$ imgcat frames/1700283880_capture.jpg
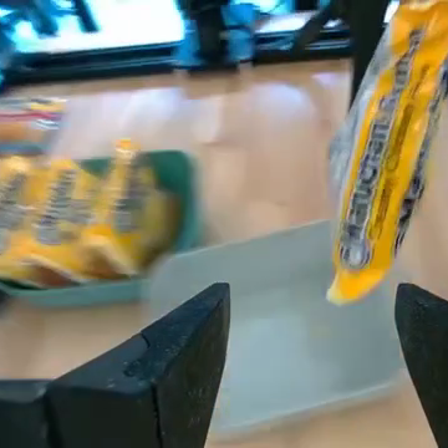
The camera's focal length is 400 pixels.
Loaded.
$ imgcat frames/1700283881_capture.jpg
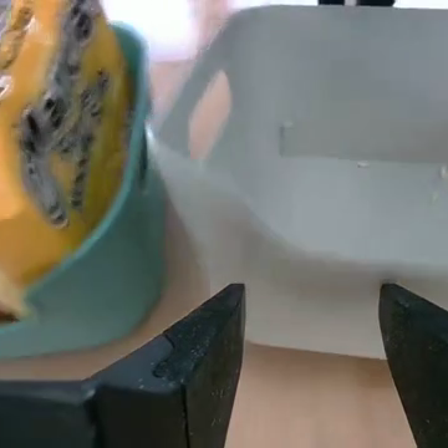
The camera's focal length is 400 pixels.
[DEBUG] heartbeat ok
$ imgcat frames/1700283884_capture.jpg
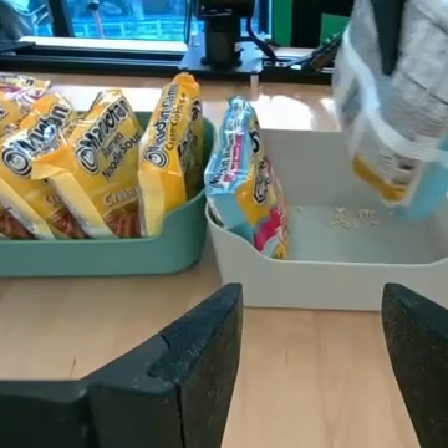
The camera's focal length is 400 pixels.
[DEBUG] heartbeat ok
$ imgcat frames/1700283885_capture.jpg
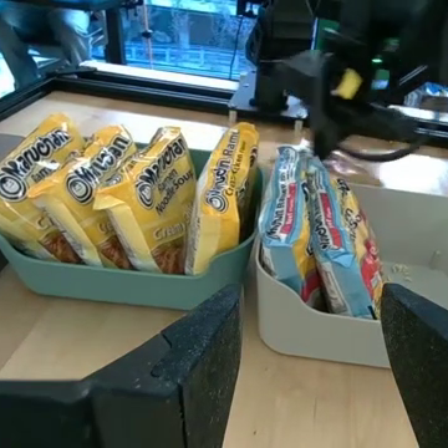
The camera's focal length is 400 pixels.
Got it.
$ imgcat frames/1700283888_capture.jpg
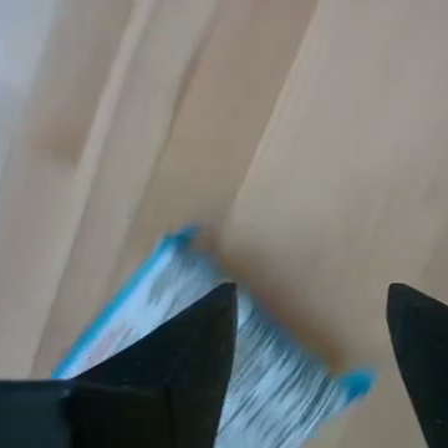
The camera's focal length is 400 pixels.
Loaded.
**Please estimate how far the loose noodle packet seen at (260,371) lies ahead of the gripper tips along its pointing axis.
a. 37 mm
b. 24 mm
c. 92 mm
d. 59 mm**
d

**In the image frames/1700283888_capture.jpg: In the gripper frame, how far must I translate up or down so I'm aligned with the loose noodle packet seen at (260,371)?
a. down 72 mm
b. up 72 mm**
a

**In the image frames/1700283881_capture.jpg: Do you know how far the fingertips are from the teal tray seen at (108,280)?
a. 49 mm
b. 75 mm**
b

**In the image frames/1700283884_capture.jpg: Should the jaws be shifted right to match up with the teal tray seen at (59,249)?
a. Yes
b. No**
b

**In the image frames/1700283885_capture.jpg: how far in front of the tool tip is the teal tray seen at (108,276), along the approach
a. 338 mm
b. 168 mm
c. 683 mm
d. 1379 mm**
b

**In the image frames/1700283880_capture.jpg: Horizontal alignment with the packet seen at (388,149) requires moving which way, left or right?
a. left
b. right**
b

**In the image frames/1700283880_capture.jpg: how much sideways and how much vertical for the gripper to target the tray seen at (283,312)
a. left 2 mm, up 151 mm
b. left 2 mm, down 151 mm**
b

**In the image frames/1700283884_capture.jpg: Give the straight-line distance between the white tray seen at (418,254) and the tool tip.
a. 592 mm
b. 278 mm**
b

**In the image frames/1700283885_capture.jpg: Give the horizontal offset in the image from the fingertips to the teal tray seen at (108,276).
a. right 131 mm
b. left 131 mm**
b

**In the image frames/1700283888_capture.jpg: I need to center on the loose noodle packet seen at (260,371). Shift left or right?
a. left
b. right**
a

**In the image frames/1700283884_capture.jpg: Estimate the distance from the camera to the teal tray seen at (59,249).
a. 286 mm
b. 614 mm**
a

